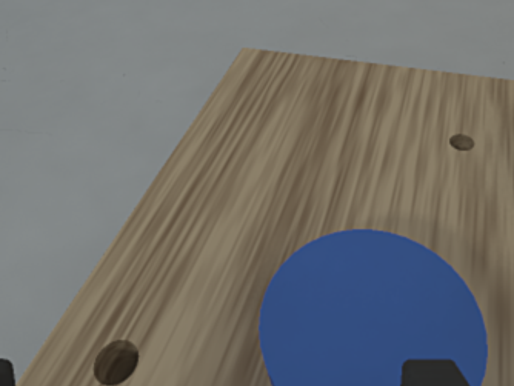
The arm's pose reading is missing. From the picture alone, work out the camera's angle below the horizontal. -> About 50 deg
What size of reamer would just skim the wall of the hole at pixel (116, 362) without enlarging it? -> About 0.013 m
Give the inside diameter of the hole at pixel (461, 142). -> About 0.010 m
